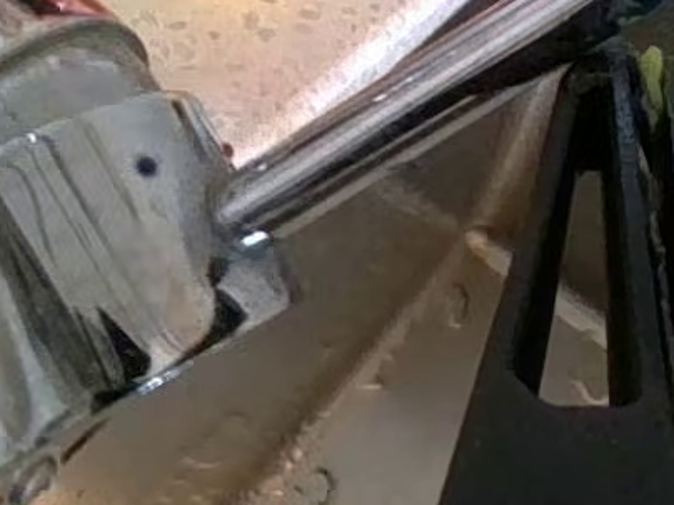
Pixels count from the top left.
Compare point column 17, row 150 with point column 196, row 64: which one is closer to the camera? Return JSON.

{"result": "point column 17, row 150"}

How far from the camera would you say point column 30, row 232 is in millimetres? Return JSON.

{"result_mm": 131}

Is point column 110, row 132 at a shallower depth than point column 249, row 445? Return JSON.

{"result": true}

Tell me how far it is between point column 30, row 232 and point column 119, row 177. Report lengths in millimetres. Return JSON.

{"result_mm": 11}

